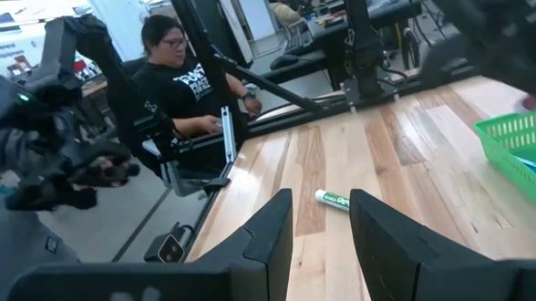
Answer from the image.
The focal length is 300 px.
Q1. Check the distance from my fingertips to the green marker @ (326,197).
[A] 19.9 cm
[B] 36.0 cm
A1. [B]

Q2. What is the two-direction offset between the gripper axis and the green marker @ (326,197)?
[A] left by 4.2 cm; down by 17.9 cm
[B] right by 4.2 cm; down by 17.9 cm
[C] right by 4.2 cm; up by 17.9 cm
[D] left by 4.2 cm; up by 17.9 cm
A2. [B]

